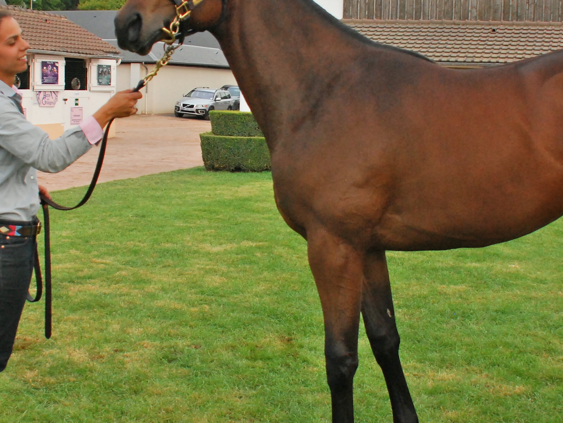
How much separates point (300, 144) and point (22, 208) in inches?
48.6

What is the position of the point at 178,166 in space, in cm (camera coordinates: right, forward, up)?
(-247, 1631, 108)

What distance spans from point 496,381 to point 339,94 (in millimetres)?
2277

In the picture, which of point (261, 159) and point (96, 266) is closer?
point (96, 266)

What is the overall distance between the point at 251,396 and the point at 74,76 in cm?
2042

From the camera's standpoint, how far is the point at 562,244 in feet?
26.7

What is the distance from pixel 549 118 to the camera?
2752 millimetres

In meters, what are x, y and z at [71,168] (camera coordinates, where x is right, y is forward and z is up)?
(-4.90, 15.98, 1.02)

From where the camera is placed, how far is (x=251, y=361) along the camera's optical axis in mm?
4551

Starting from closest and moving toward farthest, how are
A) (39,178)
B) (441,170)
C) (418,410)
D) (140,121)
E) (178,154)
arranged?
(441,170)
(418,410)
(39,178)
(178,154)
(140,121)

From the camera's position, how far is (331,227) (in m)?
2.79

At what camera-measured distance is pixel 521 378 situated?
424 centimetres

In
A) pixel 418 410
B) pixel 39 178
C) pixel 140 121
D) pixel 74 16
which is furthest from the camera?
pixel 74 16

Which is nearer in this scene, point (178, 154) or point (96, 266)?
point (96, 266)

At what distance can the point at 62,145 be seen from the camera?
2.82 m

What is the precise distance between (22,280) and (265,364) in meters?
1.95

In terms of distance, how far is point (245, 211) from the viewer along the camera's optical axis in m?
10.1

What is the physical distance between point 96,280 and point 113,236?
1961 millimetres

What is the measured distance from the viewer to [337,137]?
2805 mm

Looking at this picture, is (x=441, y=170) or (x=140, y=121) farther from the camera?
(x=140, y=121)

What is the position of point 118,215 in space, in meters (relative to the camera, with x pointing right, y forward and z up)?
(-2.32, 9.72, -0.06)

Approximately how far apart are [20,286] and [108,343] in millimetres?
1998

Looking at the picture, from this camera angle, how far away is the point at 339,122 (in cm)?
283
